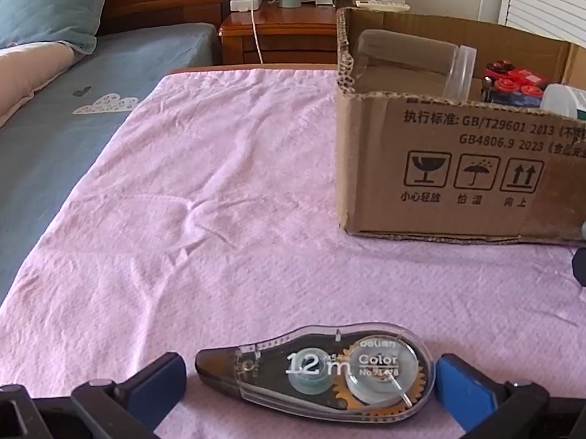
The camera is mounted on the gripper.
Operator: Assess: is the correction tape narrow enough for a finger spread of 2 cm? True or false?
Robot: False.
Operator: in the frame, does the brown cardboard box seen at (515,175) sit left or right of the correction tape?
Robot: Right.
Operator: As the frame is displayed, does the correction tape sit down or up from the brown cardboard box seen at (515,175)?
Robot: Down.
